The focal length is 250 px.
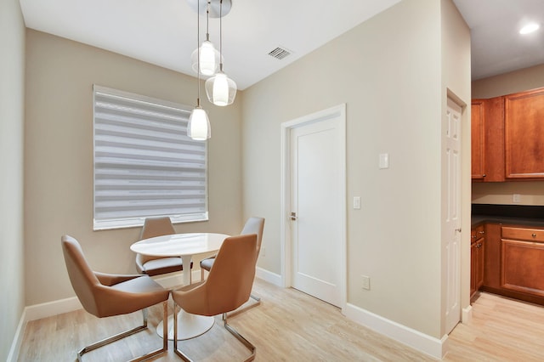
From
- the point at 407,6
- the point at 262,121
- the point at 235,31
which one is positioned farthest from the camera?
the point at 262,121

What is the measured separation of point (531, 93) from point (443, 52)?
200 cm

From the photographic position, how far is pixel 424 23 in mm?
2014

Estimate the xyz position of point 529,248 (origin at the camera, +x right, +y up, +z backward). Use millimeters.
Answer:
(2818, -741, -2783)

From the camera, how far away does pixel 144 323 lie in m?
2.31

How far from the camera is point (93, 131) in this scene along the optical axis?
2.81 meters

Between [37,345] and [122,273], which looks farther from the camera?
[122,273]

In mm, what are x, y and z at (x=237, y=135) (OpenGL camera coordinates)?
(-545, 720, -4020)

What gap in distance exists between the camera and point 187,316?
7.77ft

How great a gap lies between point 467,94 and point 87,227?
4114mm

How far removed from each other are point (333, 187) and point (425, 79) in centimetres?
130

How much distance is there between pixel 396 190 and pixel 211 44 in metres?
1.89

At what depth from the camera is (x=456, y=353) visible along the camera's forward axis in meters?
1.94

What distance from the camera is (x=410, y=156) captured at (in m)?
2.09

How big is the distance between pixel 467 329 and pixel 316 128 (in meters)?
2.42

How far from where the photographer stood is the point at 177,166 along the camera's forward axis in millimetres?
3395

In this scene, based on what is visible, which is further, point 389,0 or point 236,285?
point 389,0

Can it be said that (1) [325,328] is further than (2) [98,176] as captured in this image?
No

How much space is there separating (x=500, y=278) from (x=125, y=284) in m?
3.95

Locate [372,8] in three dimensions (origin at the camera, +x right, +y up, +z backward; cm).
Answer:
(88, 152, -223)

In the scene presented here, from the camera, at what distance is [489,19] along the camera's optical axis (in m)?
2.37

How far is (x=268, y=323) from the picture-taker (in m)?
2.39

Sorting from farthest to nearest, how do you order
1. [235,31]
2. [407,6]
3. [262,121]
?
[262,121] → [235,31] → [407,6]
